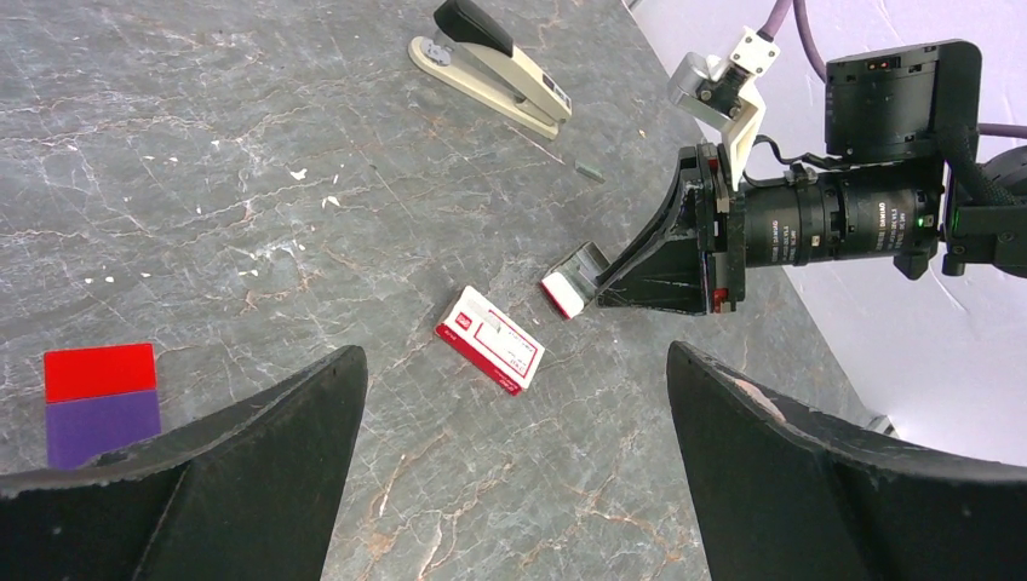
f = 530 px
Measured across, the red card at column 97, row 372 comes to 1.8 centimeters.
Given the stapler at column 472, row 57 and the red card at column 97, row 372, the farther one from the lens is the stapler.
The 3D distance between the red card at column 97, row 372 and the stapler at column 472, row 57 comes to 35.6 centimeters.
